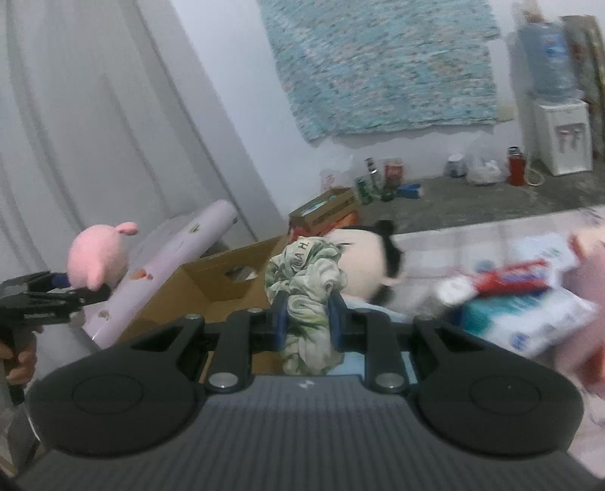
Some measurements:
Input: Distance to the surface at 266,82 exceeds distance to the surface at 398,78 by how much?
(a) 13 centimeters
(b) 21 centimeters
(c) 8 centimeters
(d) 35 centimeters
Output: (b)
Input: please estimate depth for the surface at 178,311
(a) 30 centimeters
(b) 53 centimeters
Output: (b)
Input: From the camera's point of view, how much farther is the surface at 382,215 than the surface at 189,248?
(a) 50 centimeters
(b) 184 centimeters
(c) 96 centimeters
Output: (a)
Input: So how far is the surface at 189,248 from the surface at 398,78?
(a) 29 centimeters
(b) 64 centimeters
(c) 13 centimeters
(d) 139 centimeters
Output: (d)
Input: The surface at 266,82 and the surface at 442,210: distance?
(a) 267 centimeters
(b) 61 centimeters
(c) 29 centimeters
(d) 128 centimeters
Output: (d)
